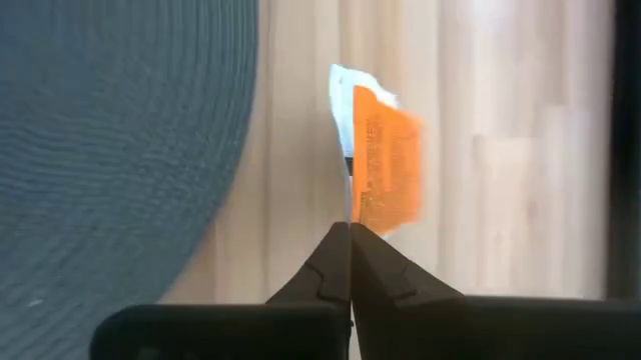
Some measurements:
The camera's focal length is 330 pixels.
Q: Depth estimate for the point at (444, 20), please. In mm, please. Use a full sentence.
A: Relative to the camera, the point at (444, 20) sits at a depth of 171 millimetres.
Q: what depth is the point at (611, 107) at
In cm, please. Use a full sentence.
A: The point at (611, 107) appears at a camera distance of 21.0 centimetres.
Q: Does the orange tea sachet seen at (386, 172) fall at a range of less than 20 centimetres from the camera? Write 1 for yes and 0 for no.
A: 1
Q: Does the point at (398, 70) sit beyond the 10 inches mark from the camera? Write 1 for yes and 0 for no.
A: 0
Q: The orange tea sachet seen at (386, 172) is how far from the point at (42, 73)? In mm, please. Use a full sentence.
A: The direct distance between the point at (42, 73) and the orange tea sachet seen at (386, 172) works out to 137 millimetres.
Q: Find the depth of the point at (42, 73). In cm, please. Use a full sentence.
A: The distance from the camera to the point at (42, 73) is 12.0 centimetres.
